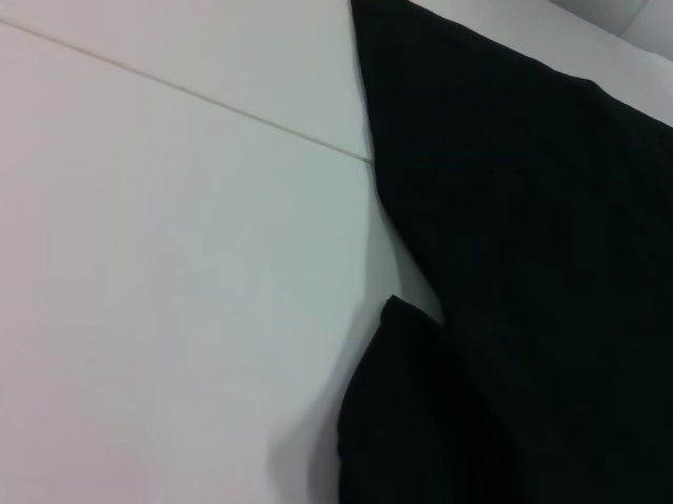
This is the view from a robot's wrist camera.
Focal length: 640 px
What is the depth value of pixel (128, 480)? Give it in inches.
7.5 inches.
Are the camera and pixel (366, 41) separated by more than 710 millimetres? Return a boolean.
False
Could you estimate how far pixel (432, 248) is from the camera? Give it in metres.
Depth: 0.342 metres.
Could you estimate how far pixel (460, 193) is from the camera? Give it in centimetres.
Close to 39.6 centimetres.
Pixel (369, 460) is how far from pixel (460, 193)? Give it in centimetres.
The distance is about 20.8 centimetres.
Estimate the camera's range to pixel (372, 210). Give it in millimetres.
Roughly 347 millimetres.
